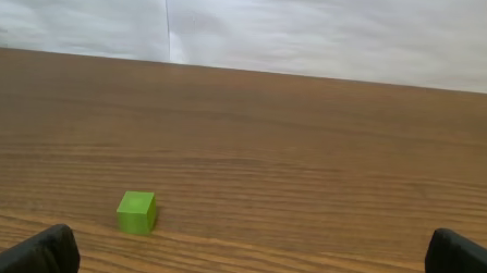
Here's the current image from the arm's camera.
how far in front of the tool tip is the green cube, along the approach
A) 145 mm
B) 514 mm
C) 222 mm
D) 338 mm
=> A
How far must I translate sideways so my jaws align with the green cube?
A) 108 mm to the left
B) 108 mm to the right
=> A
